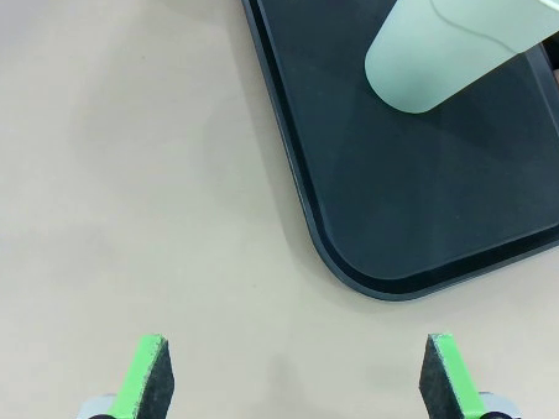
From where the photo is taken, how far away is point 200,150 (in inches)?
11.41

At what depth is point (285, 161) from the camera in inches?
11.76

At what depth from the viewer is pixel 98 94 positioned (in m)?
0.286

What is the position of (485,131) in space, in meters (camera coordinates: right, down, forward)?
(0.164, -0.066, 0.330)

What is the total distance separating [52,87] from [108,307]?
0.159m

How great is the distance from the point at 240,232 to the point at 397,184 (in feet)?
0.374

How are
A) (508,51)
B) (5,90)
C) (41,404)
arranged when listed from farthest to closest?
(5,90) → (41,404) → (508,51)

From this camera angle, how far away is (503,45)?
20.6 centimetres

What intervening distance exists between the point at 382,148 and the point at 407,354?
0.144 m

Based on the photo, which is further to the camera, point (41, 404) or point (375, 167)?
point (375, 167)

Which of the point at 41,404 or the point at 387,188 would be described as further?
the point at 387,188

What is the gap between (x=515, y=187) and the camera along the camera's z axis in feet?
1.066

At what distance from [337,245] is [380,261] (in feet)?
0.105

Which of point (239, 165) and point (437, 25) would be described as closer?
point (437, 25)

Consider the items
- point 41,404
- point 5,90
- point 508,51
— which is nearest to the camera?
point 508,51

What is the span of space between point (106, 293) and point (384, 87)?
232 mm

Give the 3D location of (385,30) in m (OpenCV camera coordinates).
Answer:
(0.068, -0.121, 0.276)

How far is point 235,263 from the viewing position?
0.912 feet

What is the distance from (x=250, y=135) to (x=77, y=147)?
117 millimetres

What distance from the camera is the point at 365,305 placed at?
0.287m

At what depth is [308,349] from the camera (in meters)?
0.274

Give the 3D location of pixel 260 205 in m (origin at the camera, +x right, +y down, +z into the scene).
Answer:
(-0.012, -0.003, 0.289)

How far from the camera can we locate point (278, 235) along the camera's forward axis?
28.7 cm
